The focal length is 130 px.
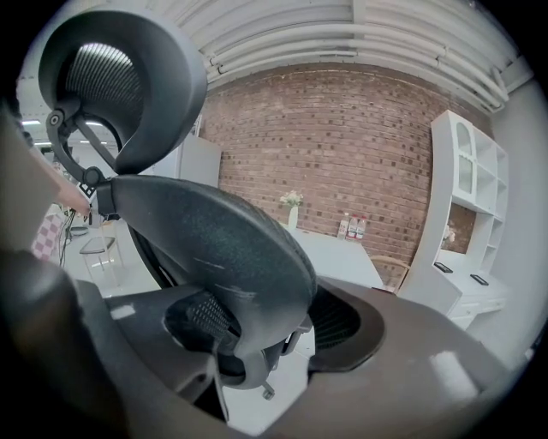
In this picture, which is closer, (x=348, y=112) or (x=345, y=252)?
(x=345, y=252)

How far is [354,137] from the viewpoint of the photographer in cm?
90.6

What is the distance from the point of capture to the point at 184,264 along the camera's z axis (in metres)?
0.07

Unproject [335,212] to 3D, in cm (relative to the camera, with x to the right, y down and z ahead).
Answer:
(54.6, -2.3, 106.6)

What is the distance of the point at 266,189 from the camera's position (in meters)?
1.29

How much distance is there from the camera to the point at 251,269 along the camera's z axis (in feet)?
0.21

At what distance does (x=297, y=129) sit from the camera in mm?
1087

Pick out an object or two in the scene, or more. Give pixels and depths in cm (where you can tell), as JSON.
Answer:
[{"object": "backrest", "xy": [230, 248], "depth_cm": 6.3}, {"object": "headrest", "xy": [120, 78]}]

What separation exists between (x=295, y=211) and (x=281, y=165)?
474 millimetres

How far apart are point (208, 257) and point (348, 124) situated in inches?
53.53

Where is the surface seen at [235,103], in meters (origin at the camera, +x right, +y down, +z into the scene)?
(-0.462, -1.403, 1.302)

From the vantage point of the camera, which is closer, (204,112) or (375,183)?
(375,183)

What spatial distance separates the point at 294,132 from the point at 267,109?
0.44 m

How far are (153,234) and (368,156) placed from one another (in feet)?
4.28

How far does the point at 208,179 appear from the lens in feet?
4.32

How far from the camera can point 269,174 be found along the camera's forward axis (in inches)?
49.64

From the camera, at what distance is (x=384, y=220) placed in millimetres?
900
